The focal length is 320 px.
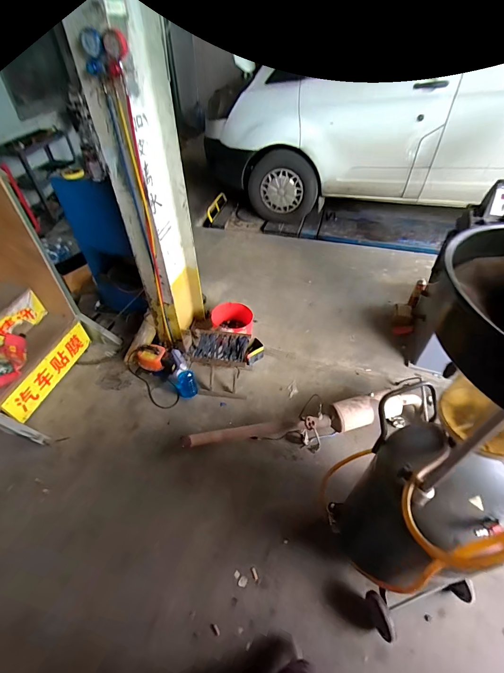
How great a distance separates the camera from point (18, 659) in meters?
1.119

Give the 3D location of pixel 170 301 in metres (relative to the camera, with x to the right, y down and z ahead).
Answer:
(-0.448, -0.195, 1.745)

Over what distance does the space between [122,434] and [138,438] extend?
87 millimetres

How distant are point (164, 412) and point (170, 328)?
482mm

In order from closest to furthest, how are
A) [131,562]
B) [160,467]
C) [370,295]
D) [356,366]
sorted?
[131,562] → [160,467] → [356,366] → [370,295]

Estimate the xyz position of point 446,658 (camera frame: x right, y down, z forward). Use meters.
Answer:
(0.671, 1.112, 1.092)

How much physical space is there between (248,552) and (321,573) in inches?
11.90

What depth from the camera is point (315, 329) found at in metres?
2.289

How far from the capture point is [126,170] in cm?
130.6

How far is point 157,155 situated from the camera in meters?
1.527

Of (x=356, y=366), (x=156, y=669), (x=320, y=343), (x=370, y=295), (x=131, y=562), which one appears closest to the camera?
(x=156, y=669)

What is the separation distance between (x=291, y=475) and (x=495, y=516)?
887 mm

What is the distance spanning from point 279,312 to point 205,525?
4.729 feet

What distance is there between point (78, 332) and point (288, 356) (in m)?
1.331

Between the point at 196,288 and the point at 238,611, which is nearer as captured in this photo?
the point at 238,611

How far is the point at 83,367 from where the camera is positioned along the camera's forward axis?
1931mm

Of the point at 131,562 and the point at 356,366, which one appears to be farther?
the point at 356,366

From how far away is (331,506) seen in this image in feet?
4.326

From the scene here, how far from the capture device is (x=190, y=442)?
1591mm

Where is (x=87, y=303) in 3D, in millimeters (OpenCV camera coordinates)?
(-1252, -250, 2406)

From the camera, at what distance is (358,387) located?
1.889 meters

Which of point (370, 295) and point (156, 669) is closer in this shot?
point (156, 669)

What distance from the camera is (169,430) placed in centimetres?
168.1
